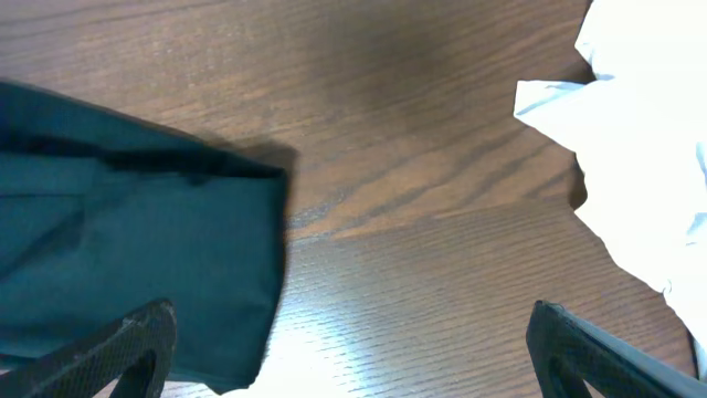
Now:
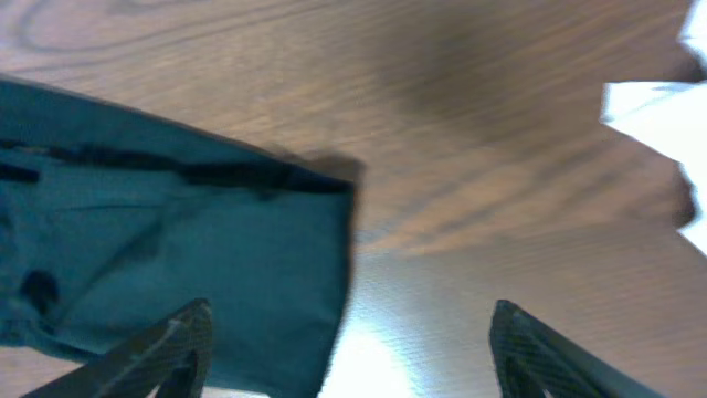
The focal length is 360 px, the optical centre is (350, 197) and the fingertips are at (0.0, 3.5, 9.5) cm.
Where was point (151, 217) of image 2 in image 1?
[73, 205]
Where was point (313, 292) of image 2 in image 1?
[247, 277]
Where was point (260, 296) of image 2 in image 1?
[193, 284]
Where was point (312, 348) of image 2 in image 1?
[247, 333]
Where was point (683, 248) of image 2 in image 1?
[576, 226]
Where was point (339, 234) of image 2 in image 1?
[273, 220]
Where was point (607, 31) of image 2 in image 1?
[514, 34]
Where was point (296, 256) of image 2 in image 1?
[230, 242]
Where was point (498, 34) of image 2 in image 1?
[423, 32]
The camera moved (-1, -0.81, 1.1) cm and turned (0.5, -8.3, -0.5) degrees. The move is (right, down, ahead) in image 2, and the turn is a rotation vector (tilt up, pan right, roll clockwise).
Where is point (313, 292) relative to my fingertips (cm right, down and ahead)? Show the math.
Same point in image 1: (247, 277)
Lens distortion: small
Corrected for the turn = (247, 277) rotated by (-0.5, 8.3, 0.5) degrees = (301, 277)
Disparity in y = 277 - 292 = -15 px
Pixels from centre = 277 - 197 = 80 px
Depth = (focal length * move down - pixels from centre * move ahead) / disparity = (360 * (-0.81) - 80 * 1.1) / (-15) = (-291.6 - 88) / (-15) = -379.6 / (-15) = 25.3 cm
Right of the camera = (x - centre x) * depth / focal length = (313 - 350) * 25.3 / 360 = -2.6 cm
Down from the camera = (y - centre y) * depth / focal length = (292 - 197) * 25.3 / 360 = 6.7 cm
Offset = (right, down, depth) - fingertips = (-2.6, 6.7, 25.3) - (0.0, 3.5, 9.5) = (-2.6, 3.2, 15.8) cm
Between the fingers? no
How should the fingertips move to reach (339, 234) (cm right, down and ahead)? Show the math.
Same point in image 1: (273, 220)
Lens distortion: small
Corrected for the turn = (273, 220) rotated by (-0.5, 8.3, 0.5) degrees = (326, 222)
Disparity in x = 326 - 339 = -13 px
Pixels from centre = 326 - 350 = -24 px
Depth = (focal length * move right - pixels from centre * move ahead) / disparity = (360 * (-1) - (-24) * 1.1) / (-13) = (-360 - (-26.4)) / (-13) = -333.6 / (-13) = 25.7 cm
Right of the camera = (x - centre x) * depth / focal length = (339 - 350) * 25.7 / 360 = -0.8 cm
Down from the camera = (y - centre y) * depth / focal length = (234 - 197) * 25.7 / 360 = 2.6 cm
Offset = (right, down, depth) - fingertips = (-0.8, 2.6, 25.7) - (0.0, 3.5, 9.5) = (-0.8, -0.9, 16.2) cm
Between the fingers? no
